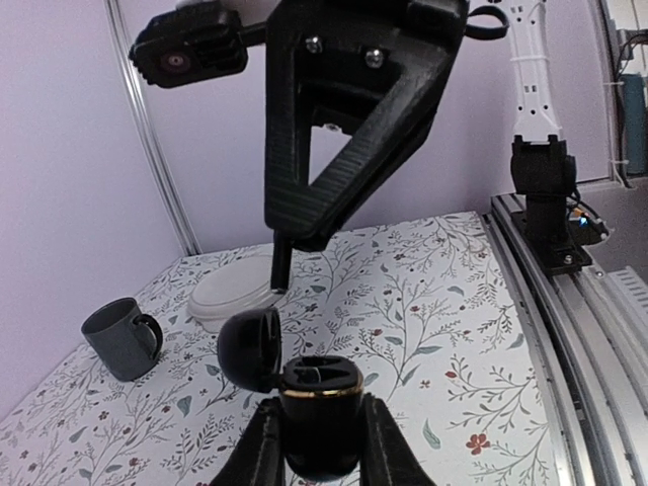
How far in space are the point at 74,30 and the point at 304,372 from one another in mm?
892

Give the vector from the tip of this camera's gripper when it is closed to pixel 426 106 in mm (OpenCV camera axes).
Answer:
(33, -94, 8)

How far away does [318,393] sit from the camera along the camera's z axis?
2.88 inches

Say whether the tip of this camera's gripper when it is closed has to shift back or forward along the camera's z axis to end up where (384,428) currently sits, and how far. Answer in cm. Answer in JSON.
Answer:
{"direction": "back", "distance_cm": 2.3}

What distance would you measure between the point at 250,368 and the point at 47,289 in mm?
634

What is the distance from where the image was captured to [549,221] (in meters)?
0.398

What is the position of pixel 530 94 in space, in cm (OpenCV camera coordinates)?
(25.7, -17.7, 34.7)

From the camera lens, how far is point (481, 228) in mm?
532

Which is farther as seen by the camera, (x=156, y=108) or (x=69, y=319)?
(x=156, y=108)

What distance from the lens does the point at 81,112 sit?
1.938ft

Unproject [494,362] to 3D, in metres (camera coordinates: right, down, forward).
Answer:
(0.159, 0.114, 0.276)

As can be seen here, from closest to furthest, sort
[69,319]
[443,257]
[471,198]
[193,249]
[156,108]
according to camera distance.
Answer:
1. [443,257]
2. [69,319]
3. [471,198]
4. [156,108]
5. [193,249]

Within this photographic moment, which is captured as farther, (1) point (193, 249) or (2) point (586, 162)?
(1) point (193, 249)

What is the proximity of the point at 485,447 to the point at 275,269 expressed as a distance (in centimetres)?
21.7

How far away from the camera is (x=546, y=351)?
26.2cm

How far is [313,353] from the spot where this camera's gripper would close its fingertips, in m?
0.287

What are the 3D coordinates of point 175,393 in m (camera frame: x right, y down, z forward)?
(-0.172, 0.183, 0.356)

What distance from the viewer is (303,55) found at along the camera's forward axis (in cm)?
10.8

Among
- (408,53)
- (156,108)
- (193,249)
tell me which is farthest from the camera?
(193,249)

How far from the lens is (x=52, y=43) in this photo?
0.501 metres

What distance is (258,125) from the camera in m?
0.697

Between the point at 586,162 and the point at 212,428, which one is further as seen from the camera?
the point at 586,162

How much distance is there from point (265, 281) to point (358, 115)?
0.414m

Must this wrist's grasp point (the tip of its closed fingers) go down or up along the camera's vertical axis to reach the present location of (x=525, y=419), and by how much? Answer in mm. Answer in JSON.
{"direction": "down", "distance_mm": 89}

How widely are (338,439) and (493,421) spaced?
0.726ft

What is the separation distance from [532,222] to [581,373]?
253 millimetres

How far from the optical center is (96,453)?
0.275 meters
